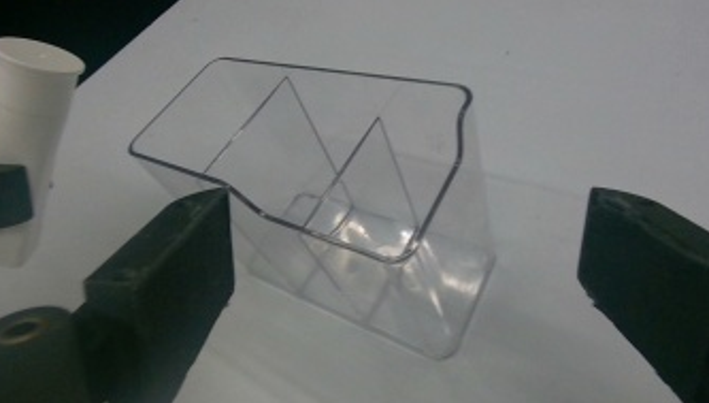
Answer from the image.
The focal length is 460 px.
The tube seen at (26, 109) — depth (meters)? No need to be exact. 0.16 meters.
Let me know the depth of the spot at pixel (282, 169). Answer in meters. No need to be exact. 0.24 meters.
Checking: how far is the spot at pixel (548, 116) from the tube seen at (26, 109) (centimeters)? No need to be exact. 25 centimeters.
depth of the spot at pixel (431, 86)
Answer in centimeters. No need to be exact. 16 centimeters.
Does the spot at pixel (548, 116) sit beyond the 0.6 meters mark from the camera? No.
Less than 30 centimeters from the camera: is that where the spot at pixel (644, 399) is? Yes.
